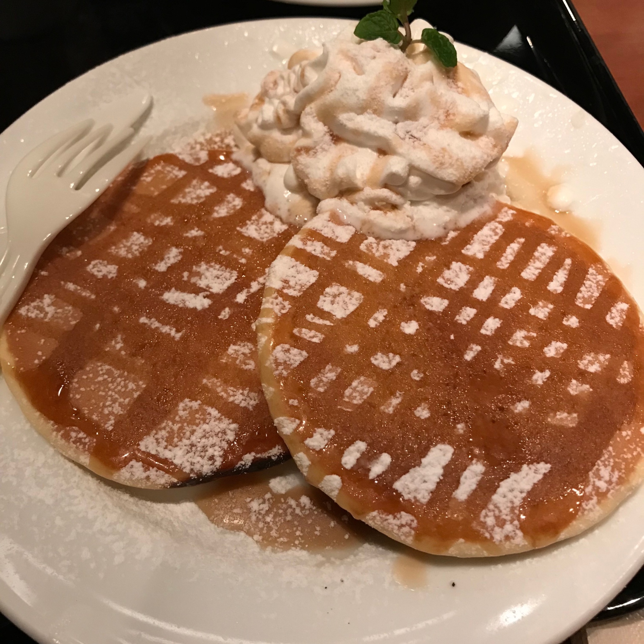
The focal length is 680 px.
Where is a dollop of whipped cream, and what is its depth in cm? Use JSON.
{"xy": [376, 140], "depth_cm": 20.1}
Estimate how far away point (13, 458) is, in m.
0.18
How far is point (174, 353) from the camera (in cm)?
19.0
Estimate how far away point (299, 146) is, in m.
0.21
